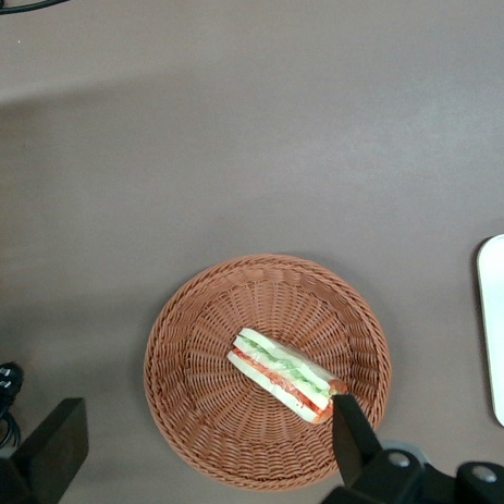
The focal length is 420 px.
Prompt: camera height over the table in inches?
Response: 21.1 in

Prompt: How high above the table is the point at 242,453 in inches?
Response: 0.9 in

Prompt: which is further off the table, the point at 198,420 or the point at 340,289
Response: The point at 340,289

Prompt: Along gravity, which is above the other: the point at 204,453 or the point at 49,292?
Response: The point at 204,453

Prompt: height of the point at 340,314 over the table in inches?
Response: 0.7 in

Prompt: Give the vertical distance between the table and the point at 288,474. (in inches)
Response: 1.7 in

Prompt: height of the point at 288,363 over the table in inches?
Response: 3.2 in

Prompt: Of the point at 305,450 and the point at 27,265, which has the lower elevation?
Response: The point at 27,265

